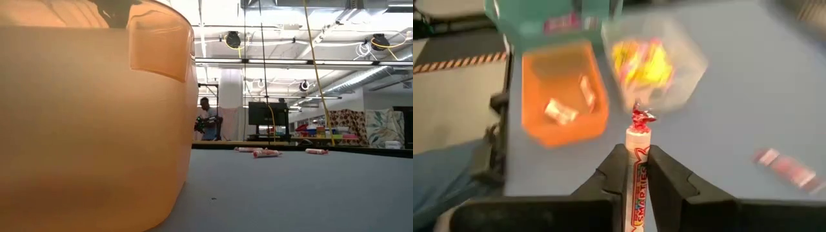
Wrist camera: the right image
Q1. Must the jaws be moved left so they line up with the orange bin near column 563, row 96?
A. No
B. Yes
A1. B.

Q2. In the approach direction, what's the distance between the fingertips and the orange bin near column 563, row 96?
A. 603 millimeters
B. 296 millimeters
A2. B.

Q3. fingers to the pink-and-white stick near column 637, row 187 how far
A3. 18 millimeters

